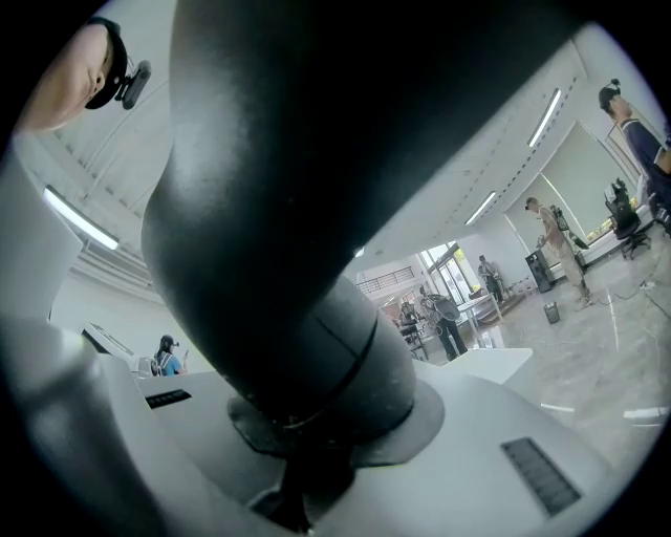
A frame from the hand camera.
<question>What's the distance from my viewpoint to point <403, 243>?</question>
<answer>~396 cm.</answer>
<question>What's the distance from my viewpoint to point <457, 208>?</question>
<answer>~313 cm.</answer>
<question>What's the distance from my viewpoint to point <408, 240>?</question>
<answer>~390 cm.</answer>
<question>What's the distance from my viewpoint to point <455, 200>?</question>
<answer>~287 cm.</answer>
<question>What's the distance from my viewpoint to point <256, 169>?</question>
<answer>~7 cm.</answer>
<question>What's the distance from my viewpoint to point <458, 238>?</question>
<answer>~458 cm.</answer>
